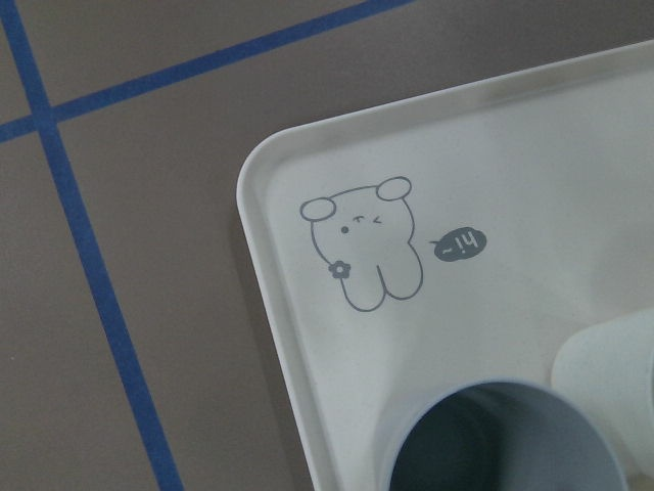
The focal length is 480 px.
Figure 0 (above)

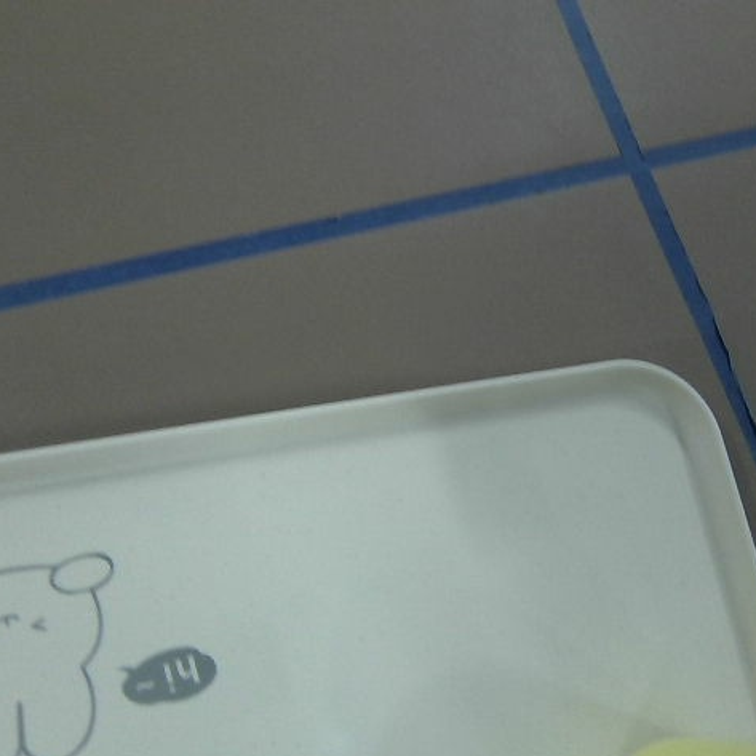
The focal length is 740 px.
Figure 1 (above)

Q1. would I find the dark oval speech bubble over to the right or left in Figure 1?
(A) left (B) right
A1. A

